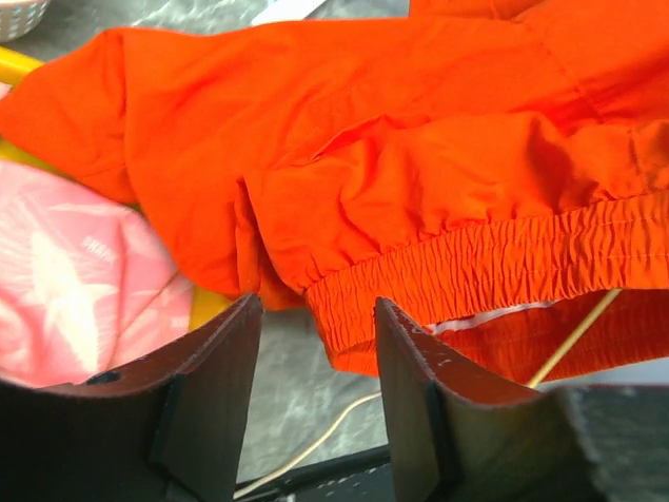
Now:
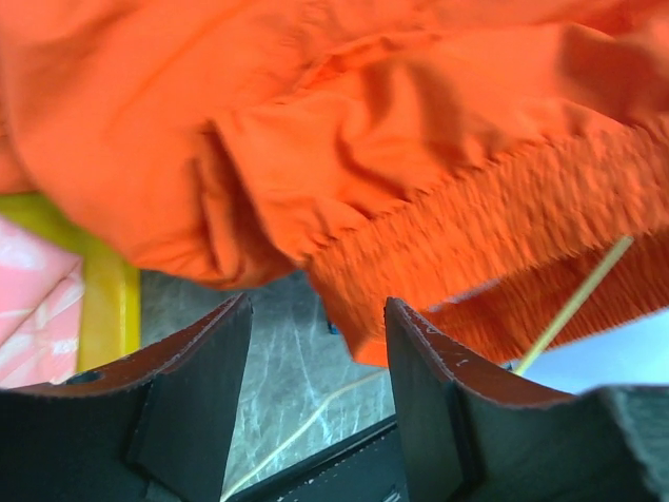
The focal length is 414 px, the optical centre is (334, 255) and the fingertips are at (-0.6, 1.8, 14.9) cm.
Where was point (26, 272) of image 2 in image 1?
[158, 262]
